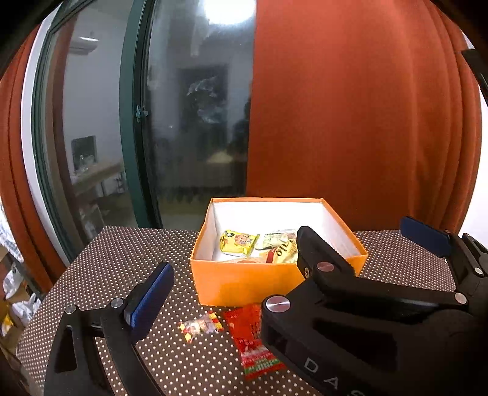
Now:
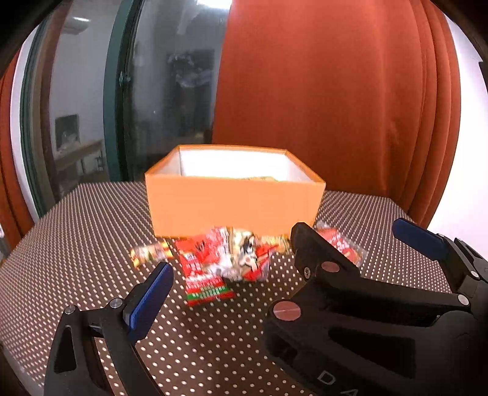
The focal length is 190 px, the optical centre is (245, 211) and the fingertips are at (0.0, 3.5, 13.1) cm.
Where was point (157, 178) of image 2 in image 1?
[200, 262]
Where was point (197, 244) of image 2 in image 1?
[250, 325]
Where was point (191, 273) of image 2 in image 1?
[245, 348]
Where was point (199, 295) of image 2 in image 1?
[254, 368]
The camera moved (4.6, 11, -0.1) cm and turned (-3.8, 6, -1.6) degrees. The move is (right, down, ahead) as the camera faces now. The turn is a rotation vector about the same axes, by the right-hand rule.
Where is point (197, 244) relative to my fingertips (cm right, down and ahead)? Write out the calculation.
Match in image 1: (250, 325)
Lens distortion: too large to triangulate
Estimated depth ≈ 24.7 cm
Right of the camera ≈ -6.5 cm
Down from the camera ≈ 4.4 cm
Offset = (right, down, depth) − fingertips = (-6.5, 4.4, 24.7) − (0.0, 3.5, 13.1) = (-6.5, 0.9, 11.6) cm
Between the fingers? no
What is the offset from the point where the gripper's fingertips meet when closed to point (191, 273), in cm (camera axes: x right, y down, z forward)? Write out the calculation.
Match in image 1: (245, 348)
Lens distortion: too large to triangulate
Estimated depth ≈ 25.8 cm
Right of the camera ≈ -7.9 cm
Down from the camera ≈ 8.9 cm
Offset = (right, down, depth) − fingertips = (-7.9, 8.9, 25.8) − (0.0, 3.5, 13.1) = (-7.9, 5.4, 12.7) cm
Between the fingers? no
